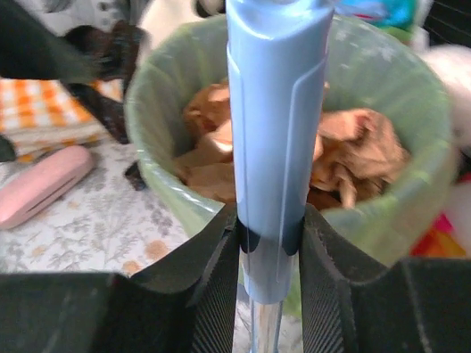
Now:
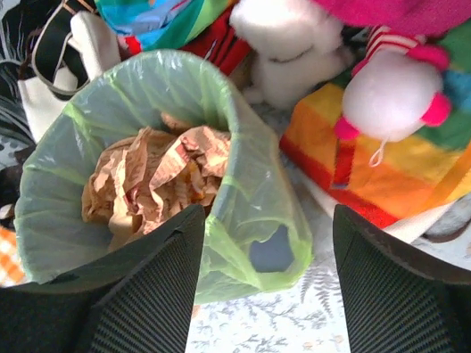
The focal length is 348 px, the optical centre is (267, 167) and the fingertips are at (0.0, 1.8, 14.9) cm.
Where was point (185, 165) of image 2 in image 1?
[351, 136]
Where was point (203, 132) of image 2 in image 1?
[383, 121]
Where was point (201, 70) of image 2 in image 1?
[411, 72]
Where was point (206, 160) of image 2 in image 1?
[358, 147]
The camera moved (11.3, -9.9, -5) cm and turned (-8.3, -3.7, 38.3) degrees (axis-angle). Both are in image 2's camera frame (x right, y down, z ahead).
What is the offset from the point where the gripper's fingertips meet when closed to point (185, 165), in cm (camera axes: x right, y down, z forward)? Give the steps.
Match in image 1: (351, 136)
Lens distortion: small
With the camera's turn undone = (351, 136) rotated by (8.3, 3.7, -38.3) degrees = (321, 31)
Shift in x = 321 - 185 = 136 px
Pixels from centre = 321 - 267 = 54 px
Depth = (focal length * move right - pixels from centre * move ahead) / shift = (348 * 11.3 - 54 * (-5)) / 136 = (3932.4 - (-270)) / 136 = 4202.4 / 136 = 30.9 cm
Right of the camera = (x - centre x) * depth / focal length = (185 - 267) * 30.9 / 348 = -7.3 cm
Down from the camera = (y - centre y) * depth / focal length = (165 - 167) * 30.9 / 348 = -0.2 cm
From the fingertips = (right, down, depth) - fingertips = (-7.3, -0.2, 30.9) - (0.0, 1.8, 14.9) = (-7.3, -2.0, 16.0) cm
Between the fingers? no
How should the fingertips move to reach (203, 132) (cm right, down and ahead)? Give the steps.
Match in image 1: (383, 121)
Lens distortion: small
With the camera's turn undone = (383, 121) rotated by (8.3, 3.7, -38.3) degrees = (338, -4)
Shift in y = -4 - 132 = -136 px
Pixels from centre = -4 - 167 = -171 px
Depth = (focal length * move down - pixels from centre * move ahead) / shift = (348 * (-9.9) - (-171) * (-5)) / (-136) = (-3445.2 - 855) / (-136) = -4300.2 / (-136) = 31.6 cm
Right of the camera = (x - centre x) * depth / focal length = (203 - 267) * 31.6 / 348 = -5.8 cm
Down from the camera = (y - centre y) * depth / focal length = (132 - 167) * 31.6 / 348 = -3.2 cm
From the fingertips = (right, down, depth) - fingertips = (-5.8, -3.2, 31.6) - (0.0, 1.8, 14.9) = (-5.8, -5.0, 16.7) cm
Between the fingers? no
